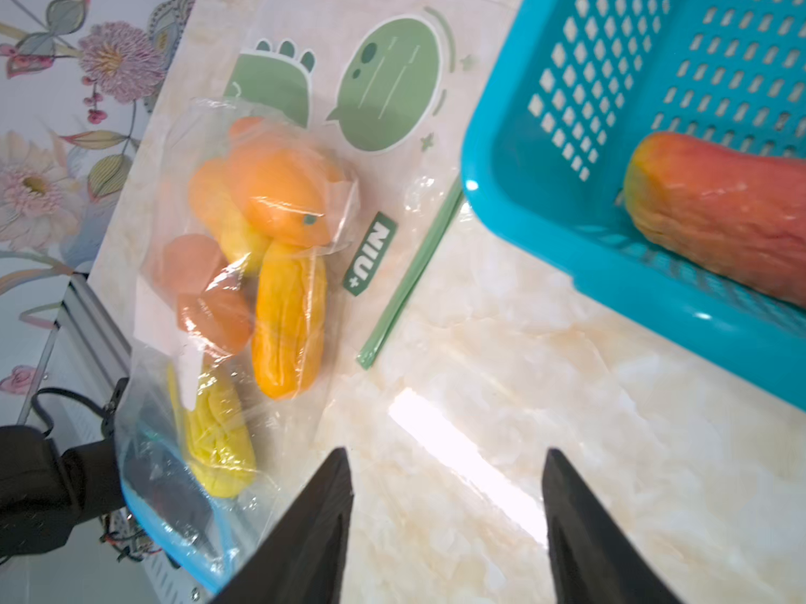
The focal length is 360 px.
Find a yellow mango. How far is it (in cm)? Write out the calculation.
Pixel: (293, 276)
Opposite edges: (284, 396), (294, 247)
Size in pixels = √((294 − 284)² + (396 − 247)²) = 149 px
Actual size ≈ 10.3 cm
Distance = focal length × actual size / size in pixels = 360 × 10.3 / 149 = 24.9 cm
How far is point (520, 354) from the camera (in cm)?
23.2
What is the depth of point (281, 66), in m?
0.36
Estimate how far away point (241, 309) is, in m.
0.27
